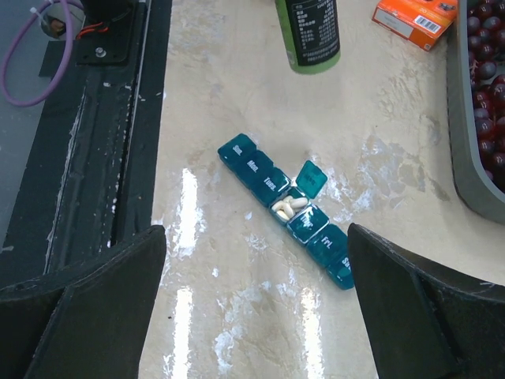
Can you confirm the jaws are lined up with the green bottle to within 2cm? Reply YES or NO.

NO

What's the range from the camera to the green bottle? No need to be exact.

about 25cm

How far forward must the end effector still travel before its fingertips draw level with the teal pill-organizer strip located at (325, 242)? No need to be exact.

about 8cm

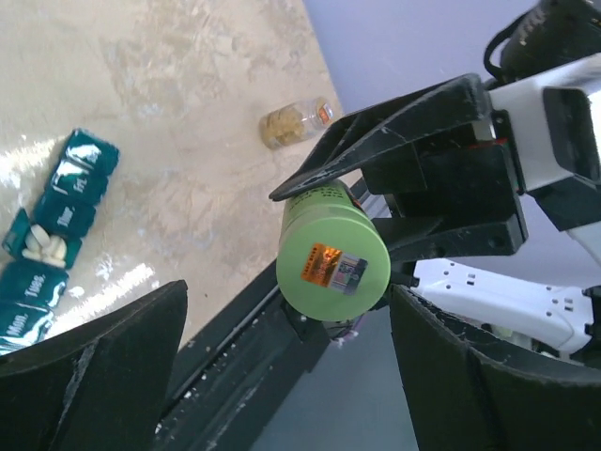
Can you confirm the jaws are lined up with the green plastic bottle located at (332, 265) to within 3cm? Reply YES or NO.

YES

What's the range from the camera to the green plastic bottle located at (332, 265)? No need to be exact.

about 16cm

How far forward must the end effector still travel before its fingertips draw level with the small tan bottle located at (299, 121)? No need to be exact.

about 33cm

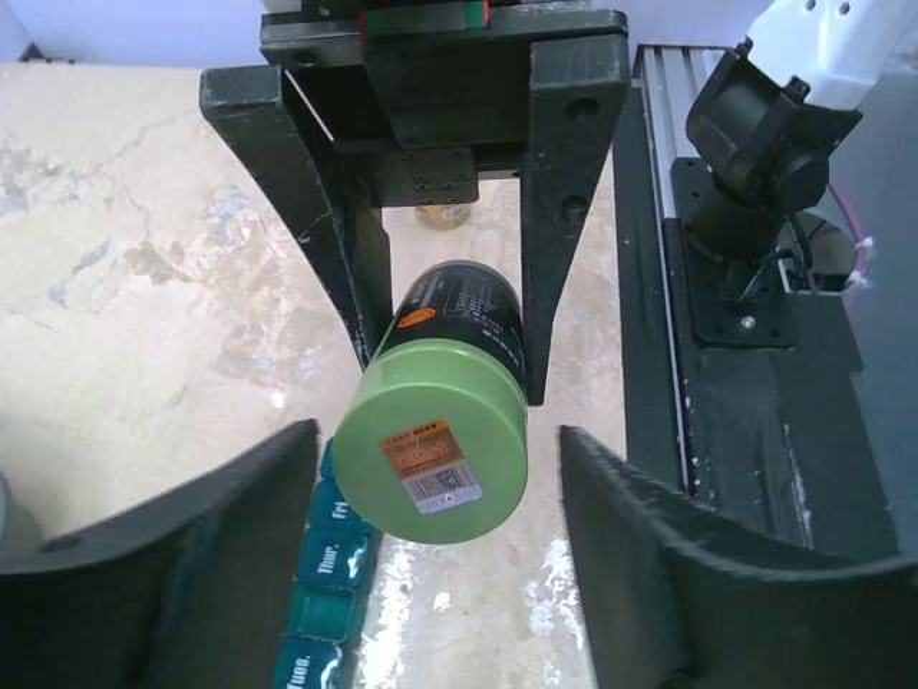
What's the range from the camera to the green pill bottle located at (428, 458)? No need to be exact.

about 14cm

